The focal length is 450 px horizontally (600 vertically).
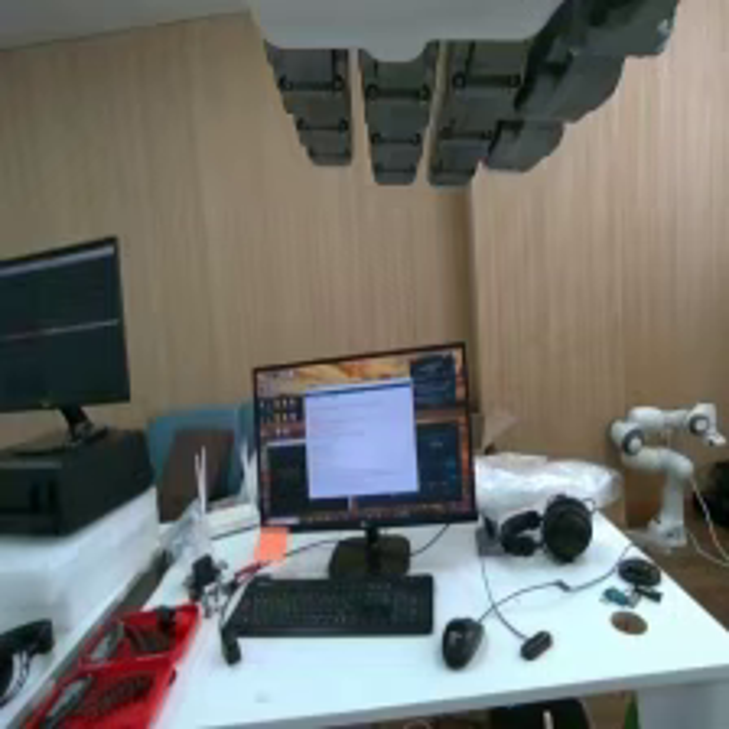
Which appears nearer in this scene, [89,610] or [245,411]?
[89,610]

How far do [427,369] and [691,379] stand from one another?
230.7cm

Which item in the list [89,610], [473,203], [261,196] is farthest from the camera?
[261,196]

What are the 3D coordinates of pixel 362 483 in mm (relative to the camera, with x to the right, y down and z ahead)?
(-15, 218, 1073)

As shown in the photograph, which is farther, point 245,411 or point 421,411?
point 245,411

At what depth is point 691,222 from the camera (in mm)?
2490

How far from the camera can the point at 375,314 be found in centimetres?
270.0

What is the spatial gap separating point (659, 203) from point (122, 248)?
3129 millimetres

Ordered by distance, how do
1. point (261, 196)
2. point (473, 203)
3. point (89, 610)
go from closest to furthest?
point (89, 610)
point (473, 203)
point (261, 196)

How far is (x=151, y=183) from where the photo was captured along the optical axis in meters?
2.671

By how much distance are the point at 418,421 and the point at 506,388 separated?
1.546 m

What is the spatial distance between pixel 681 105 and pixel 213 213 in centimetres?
269.2

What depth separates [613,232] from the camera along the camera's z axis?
8.031ft

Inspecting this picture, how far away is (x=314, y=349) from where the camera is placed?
8.918ft

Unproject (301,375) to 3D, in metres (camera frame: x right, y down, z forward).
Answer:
(-0.169, 0.024, 1.105)

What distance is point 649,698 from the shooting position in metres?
0.753

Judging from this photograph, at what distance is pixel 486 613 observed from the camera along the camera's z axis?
0.884 m

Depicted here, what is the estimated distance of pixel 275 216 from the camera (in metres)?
2.678

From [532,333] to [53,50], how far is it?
9.883 feet

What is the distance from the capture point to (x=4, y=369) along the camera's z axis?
121.6 centimetres

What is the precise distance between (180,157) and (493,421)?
6.996 ft

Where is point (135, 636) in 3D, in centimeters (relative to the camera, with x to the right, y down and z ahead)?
(-47.7, 42.0, 90.1)

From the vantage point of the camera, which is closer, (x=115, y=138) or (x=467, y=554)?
(x=467, y=554)
